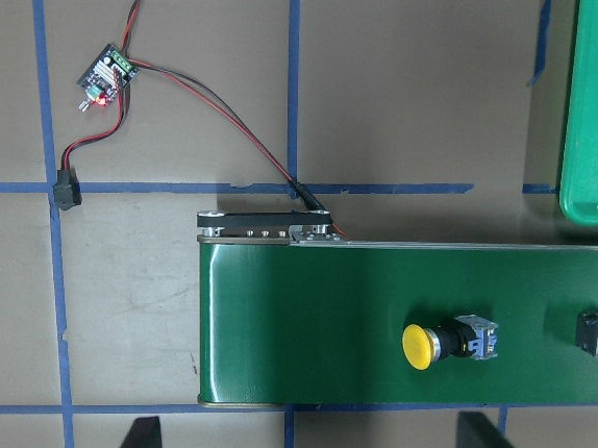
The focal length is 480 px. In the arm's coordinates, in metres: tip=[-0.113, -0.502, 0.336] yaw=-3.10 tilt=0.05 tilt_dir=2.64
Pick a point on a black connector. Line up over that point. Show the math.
Black connector: pixel (67, 188)
Where the gripper would land: (270, 275)
Gap right in the picture ~ -0.192 m
Gap up in the picture ~ 0.080 m
Picture right, in the arm's axes = (cos(yaw), sin(yaw)) = (cos(-3.10), sin(-3.10)) = (-0.999, -0.042)
Picture up, in the arm's axes = (-sin(yaw), cos(yaw)) = (0.042, -0.999)
Move = gap right * picture right + gap up * picture up = -0.192 * (-0.999, -0.042) + 0.080 * (0.042, -0.999) = (0.195, -0.072) m
New position = tip + move = (-0.113, -0.502) + (0.195, -0.072) = (0.082, -0.574) m
Distance to move = sqrt(0.195**2 + (-0.072)**2) = 0.208 m
Lined up already (within 0.02 m)? 0.208 >= 0.02, so no
